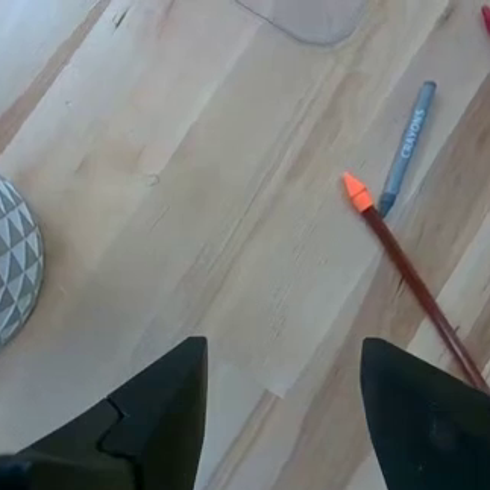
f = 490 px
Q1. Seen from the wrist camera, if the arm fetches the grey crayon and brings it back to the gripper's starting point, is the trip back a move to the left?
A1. Yes

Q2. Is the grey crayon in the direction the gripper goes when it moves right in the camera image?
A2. Yes

